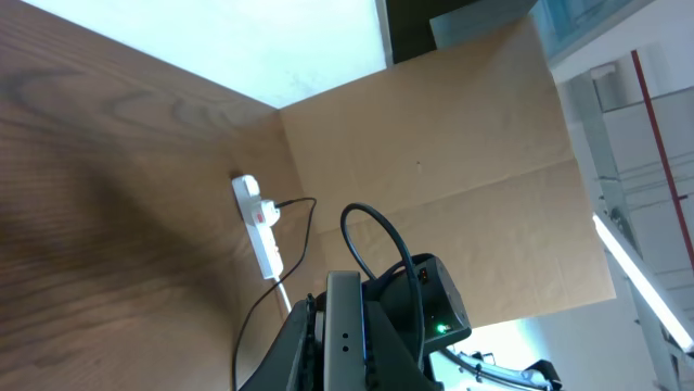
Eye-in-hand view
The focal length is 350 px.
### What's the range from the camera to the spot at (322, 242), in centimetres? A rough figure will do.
Roughly 112 centimeters.

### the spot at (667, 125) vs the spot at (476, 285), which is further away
The spot at (667, 125).

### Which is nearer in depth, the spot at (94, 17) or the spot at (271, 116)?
The spot at (94, 17).

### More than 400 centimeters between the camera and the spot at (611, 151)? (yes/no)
No.

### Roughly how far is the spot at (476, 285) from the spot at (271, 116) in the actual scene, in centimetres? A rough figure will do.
Roughly 78 centimeters.

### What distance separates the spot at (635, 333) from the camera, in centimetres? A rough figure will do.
Roughly 290 centimeters.

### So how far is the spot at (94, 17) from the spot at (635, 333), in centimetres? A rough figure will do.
Roughly 390 centimeters.

